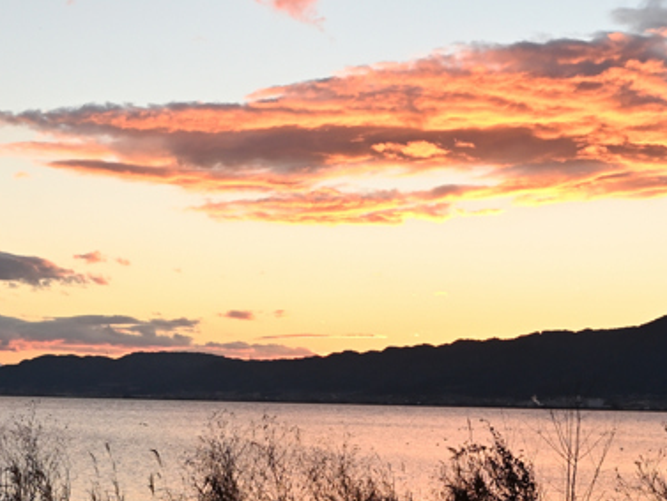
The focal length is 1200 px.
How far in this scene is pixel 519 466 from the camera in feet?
56.8

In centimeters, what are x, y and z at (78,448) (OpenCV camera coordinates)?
(-1354, 1042, 6413)

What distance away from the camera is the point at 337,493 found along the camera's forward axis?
1803 centimetres

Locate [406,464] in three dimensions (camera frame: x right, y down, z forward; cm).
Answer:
(323, 955, 5500)

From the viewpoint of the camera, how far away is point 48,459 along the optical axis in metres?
20.4

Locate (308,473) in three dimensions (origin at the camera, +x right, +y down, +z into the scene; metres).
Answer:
(-0.38, 3.32, 18.29)

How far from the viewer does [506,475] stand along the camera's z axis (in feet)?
55.5

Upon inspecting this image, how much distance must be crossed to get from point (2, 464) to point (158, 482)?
68.9 feet

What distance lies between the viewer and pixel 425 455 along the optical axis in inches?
2579

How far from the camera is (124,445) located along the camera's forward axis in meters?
71.1

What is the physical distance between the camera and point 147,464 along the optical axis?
2003 inches

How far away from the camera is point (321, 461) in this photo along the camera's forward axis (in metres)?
19.5

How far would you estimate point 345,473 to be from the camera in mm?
17799
